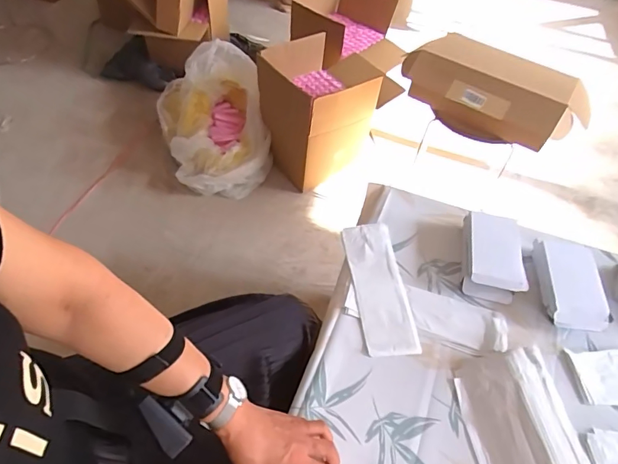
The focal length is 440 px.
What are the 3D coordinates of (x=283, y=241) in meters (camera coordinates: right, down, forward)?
(-0.084, 0.030, 1.434)

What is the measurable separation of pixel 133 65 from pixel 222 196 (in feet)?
2.604

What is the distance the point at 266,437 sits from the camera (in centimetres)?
51.1

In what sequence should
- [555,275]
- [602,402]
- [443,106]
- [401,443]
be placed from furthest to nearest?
[443,106] → [555,275] → [602,402] → [401,443]

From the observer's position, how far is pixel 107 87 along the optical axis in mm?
1853

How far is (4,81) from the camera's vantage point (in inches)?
72.75

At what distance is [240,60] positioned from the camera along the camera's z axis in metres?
1.600

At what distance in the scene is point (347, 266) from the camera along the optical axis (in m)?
0.803

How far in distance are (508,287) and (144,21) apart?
5.295ft

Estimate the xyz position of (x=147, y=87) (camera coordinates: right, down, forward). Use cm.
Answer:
(-68.0, -60.8, 183.1)

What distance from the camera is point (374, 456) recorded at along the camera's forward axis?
60.8cm

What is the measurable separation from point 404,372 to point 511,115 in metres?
0.698

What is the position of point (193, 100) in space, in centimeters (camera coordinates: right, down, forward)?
(-41.3, -46.9, 155.9)

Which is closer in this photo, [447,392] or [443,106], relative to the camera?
[447,392]

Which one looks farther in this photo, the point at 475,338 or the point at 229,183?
the point at 229,183

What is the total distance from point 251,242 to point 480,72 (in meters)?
0.806

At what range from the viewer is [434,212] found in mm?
896

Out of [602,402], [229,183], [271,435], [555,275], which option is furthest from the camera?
[229,183]

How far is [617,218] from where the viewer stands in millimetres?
1659

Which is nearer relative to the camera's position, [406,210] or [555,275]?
[555,275]

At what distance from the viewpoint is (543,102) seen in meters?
1.015

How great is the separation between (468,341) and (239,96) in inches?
47.01

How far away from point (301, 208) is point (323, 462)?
1040mm
